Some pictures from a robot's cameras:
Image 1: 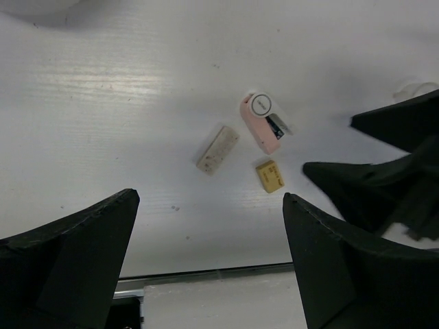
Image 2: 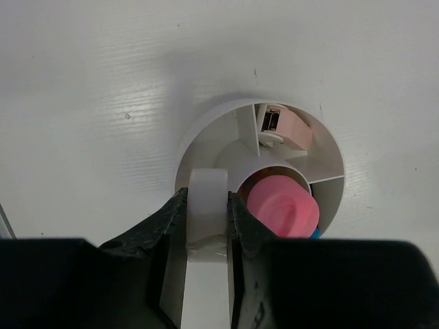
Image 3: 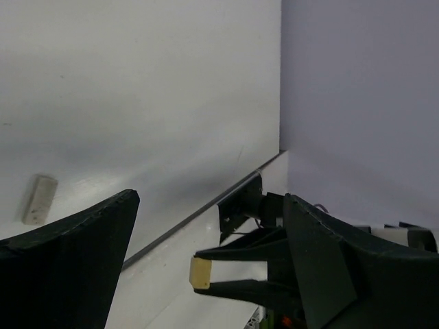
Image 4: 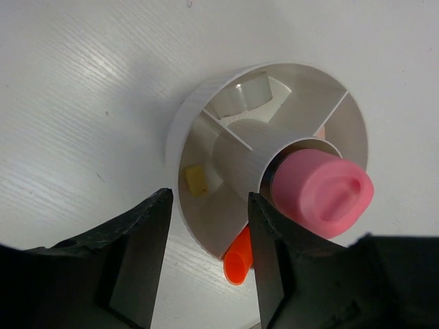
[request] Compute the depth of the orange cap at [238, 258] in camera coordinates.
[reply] Around 0.171 metres.
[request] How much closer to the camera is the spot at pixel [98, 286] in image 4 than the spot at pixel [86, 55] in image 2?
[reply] 0.197 metres.
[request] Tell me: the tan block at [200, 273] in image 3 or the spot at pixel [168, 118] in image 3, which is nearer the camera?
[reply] The tan block at [200, 273] in image 3.
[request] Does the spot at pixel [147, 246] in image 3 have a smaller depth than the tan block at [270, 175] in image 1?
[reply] No.
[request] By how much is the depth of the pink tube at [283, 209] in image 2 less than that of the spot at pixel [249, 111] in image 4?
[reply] 0.078 metres.
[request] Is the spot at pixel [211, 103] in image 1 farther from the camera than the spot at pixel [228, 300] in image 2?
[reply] No.
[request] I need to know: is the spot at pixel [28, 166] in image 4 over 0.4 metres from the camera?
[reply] No.
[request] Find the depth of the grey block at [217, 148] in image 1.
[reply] Around 0.289 metres.
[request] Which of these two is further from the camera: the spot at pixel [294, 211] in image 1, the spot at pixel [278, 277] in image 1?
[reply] The spot at pixel [278, 277] in image 1.
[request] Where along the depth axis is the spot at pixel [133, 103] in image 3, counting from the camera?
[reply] Around 0.387 metres.
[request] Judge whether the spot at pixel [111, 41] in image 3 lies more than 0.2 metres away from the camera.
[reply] Yes.
